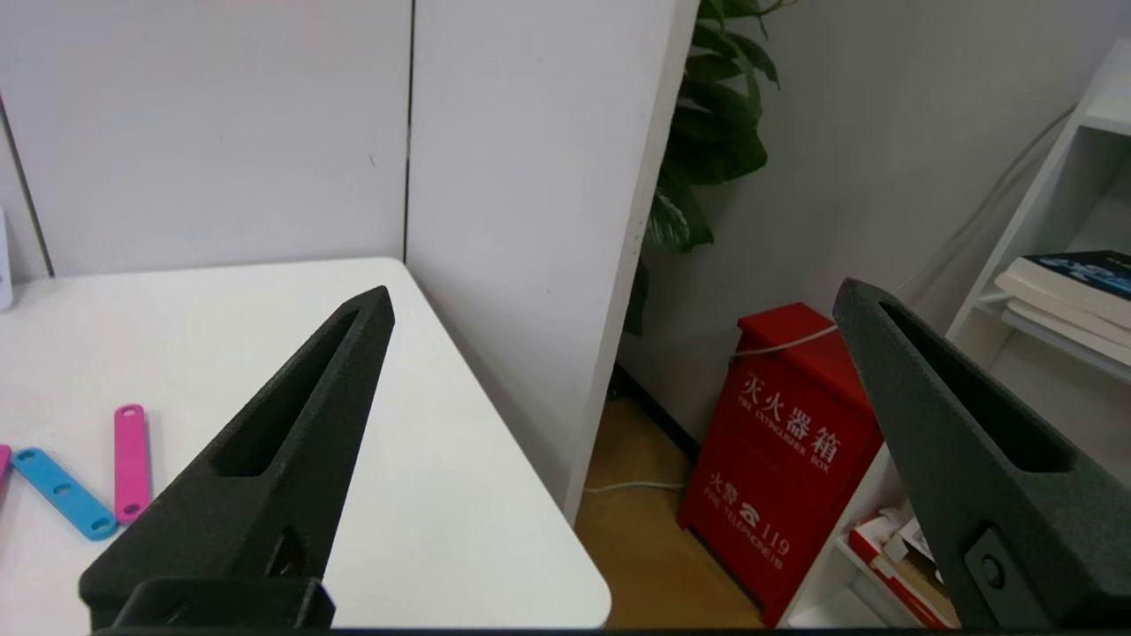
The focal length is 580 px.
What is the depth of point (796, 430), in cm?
106.5
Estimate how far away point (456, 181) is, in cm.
70.0
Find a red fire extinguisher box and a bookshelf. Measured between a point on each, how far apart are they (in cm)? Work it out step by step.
Red fire extinguisher box: at (787, 441), depth ≈ 108.4 cm
Bookshelf: at (1028, 224), depth ≈ 73.8 cm
Offset in the image plane ≈ 39.3 cm
Depth offset = 108.4 − 73.8 = 34.6 cm
Total distance = √(offset in the image plane² + depth offset²) = √(39.3² + 34.6²) = 52.4 cm
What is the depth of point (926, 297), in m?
1.009
